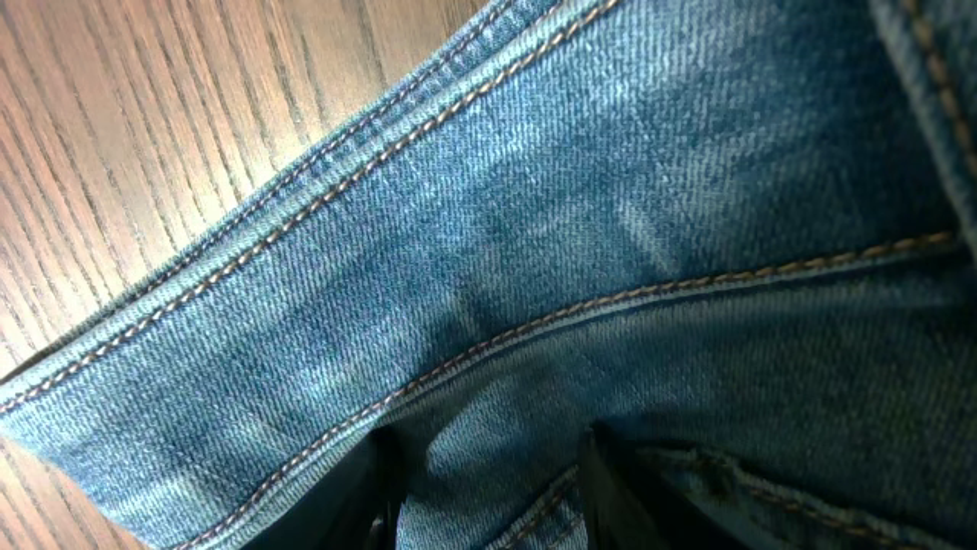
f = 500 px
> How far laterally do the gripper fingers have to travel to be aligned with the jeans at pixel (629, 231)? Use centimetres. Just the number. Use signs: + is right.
2.4
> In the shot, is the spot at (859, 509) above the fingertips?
no
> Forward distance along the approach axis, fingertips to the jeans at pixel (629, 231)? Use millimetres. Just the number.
7
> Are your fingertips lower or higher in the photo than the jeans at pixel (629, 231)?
lower
